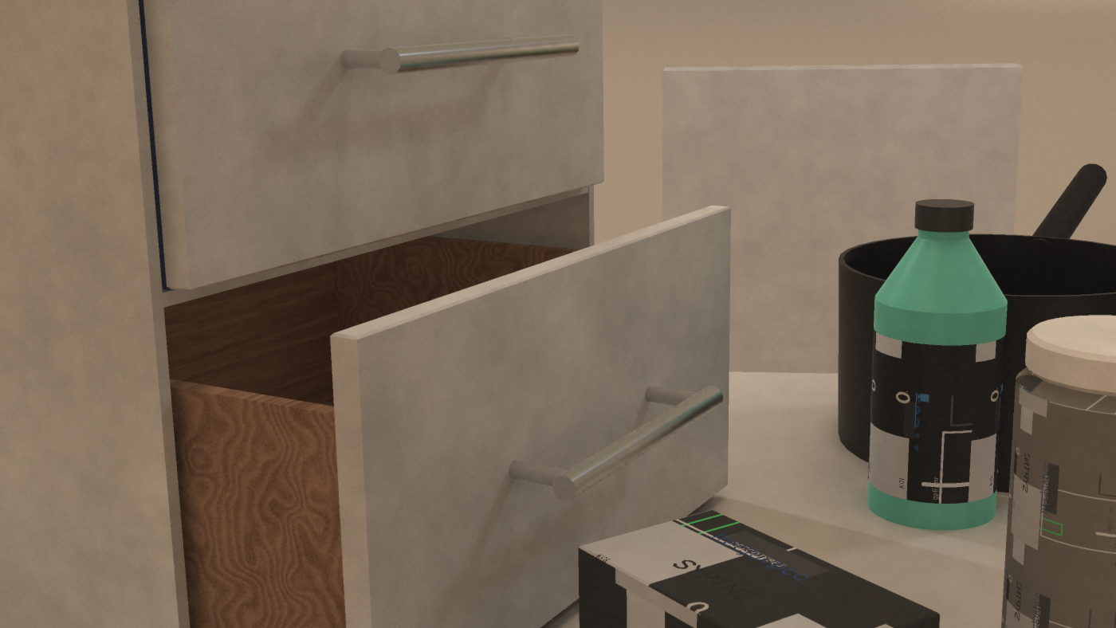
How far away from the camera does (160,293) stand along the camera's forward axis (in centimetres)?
52.9

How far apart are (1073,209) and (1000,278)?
0.088 meters

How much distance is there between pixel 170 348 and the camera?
0.784 m

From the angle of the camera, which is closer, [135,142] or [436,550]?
[135,142]

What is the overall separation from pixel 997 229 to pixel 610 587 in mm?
1662

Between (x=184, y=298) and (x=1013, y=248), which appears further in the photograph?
(x=1013, y=248)

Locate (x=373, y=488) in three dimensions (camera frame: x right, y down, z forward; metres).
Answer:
(-0.066, 0.063, 0.507)

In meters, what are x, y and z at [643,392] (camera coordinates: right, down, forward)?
(0.042, 0.039, 0.692)

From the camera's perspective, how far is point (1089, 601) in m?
0.523

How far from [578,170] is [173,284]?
296 mm

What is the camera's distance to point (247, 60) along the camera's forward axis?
54.0cm

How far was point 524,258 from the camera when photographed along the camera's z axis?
825mm

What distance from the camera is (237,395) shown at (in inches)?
20.90

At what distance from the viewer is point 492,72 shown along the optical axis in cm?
68.8

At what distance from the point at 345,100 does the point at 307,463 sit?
0.164 m

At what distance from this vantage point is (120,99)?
20.16 inches

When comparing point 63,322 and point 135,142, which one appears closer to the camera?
point 135,142
